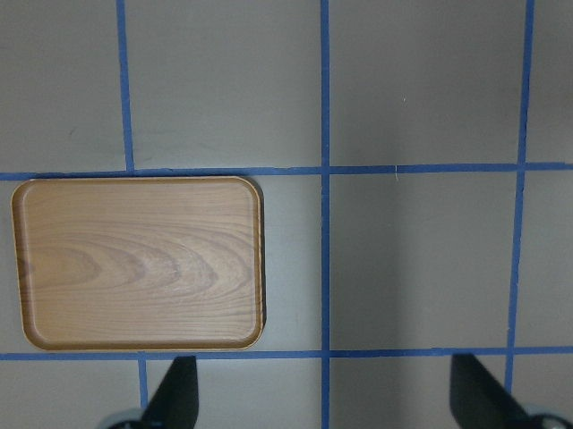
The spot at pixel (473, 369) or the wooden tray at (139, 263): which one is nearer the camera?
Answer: spot at pixel (473, 369)
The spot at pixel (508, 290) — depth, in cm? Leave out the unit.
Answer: 53
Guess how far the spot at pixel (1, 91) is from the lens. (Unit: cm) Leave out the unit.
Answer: 50
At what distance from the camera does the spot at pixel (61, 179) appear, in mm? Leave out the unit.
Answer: 515
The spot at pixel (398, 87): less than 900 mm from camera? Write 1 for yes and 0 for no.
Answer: 1
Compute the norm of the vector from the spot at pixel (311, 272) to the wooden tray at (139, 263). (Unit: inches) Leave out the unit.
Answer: 9
